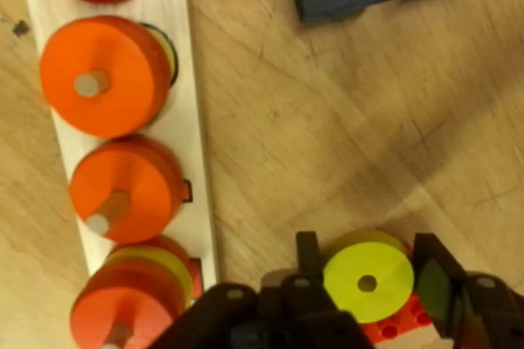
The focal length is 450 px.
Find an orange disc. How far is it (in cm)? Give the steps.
Pixel: (104, 46)
Edges: (62, 117), (147, 31)
Size in pixels = √((147 − 62)² + (117 − 31)²) = 121 px
True size ≈ 3.9 cm
Distance from the camera = focal length × true size / size in pixels = 450 × 3.9 / 121 = 14.5 cm
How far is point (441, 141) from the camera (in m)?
0.185
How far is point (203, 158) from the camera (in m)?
0.176
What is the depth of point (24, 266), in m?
0.202
